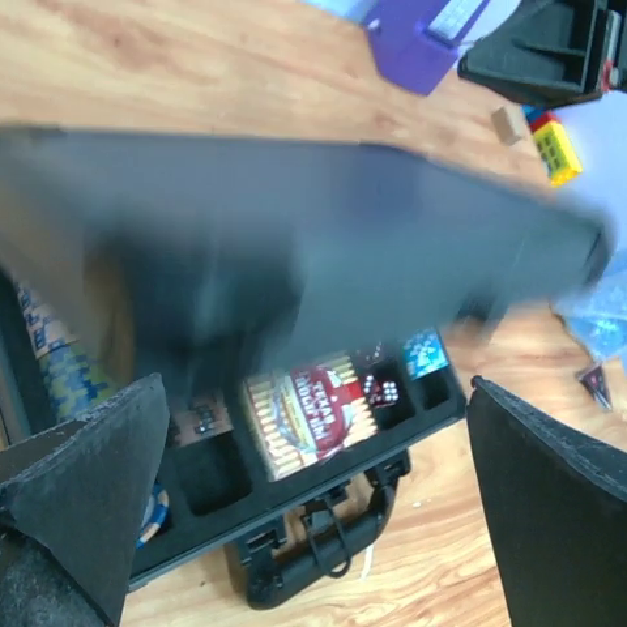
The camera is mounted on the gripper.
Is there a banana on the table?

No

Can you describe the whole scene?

A black case with a handle lies open on a light wood-grain surface, holding dice, poker chips and a Texas Hold'em item. A large, blurred dark object blocks much of the view, and dark gripper parts show at the edges. A purple object and some colourful blocks are near the top right.

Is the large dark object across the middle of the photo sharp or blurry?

Blurry

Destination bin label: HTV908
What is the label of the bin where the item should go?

HTV908

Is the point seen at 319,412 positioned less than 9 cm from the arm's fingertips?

nope

